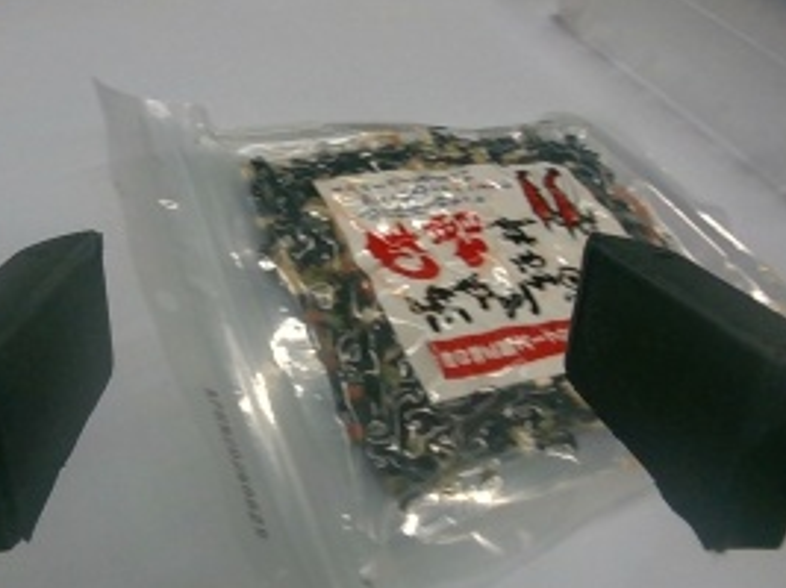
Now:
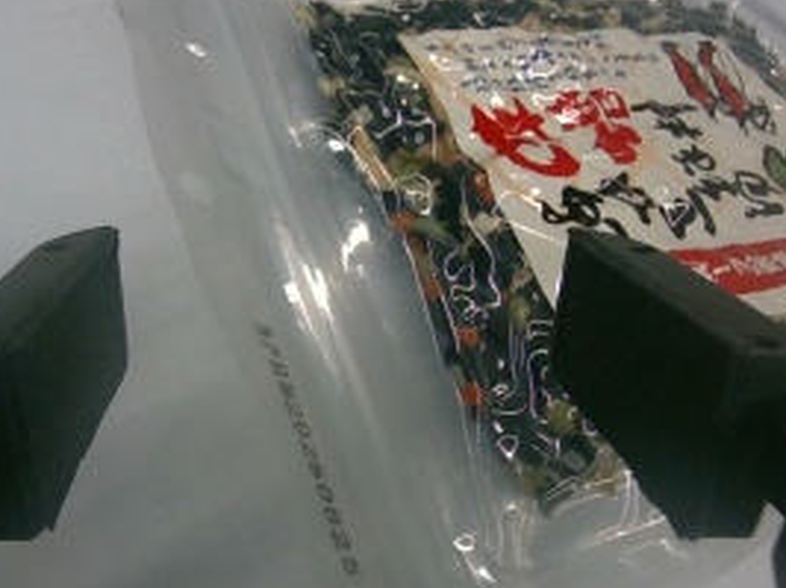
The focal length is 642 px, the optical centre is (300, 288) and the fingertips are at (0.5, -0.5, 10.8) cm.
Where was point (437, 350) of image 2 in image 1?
[332, 402]
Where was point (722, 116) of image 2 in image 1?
[556, 226]
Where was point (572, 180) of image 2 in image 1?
[434, 281]
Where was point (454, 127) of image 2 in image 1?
[351, 247]
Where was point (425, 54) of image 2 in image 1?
[332, 194]
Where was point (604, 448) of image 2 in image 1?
[447, 464]
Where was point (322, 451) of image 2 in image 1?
[248, 466]
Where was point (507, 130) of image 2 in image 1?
[391, 246]
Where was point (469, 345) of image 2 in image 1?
[354, 398]
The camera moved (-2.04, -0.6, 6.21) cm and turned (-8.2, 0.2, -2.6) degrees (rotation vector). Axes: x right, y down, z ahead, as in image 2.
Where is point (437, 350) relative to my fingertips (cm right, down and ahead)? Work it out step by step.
Match in image 1: (332, 402)
Lens distortion: small
Without the rotation = (332, 402) rotated by (8.2, -0.2, 2.6) degrees = (326, 310)
Disparity in x = 326 − 437 = -111 px
Pixels from centre = 326 − 300 = 26 px
Depth = (focal length × move right − pixels from centre × move ahead) / disparity = (642 × (-2.04) − 26 × 6.21) / (-111) = (-1309.68 − 161.46) / (-111) = -1471.14 / (-111) = 13.3 cm
Right of the camera = (x − centre x) × depth / focal length = (437 − 300) × 13.3 / 642 = 2.8 cm
Down from the camera = (y − centre y) × depth / focal length = (350 − 288) × 13.3 / 642 = 1.3 cm
From the fingertips = (right, down, depth) − fingertips = (2.8, 1.3, 13.3) − (0.5, -0.5, 10.8) = (2.3, 1.8, 2.5) cm
Between the fingers? no
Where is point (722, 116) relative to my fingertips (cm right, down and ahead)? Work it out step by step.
Match in image 1: (556, 226)
Lens distortion: small
Without the rotation = (556, 226) rotated by (8.2, -0.2, 2.6) degrees = (564, 144)
Disparity in x = 564 − 722 = -158 px
Pixels from centre = 564 − 300 = 264 px
Depth = (focal length × move right − pixels from centre × move ahead) / disparity = (642 × (-2.04) − 264 × 6.21) / (-158) = (-1309.68 − 1639.44) / (-158) = -2949.12 / (-158) = 18.7 cm
Right of the camera ≈ 12.5 cm
Down from the camera ≈ -5.1 cm
From the fingertips = (right, down, depth) − fingertips = (12.5, -5.1, 18.7) − (0.5, -0.5, 10.8) = (12.0, -4.6, 7.9) cm
Between the fingers? no
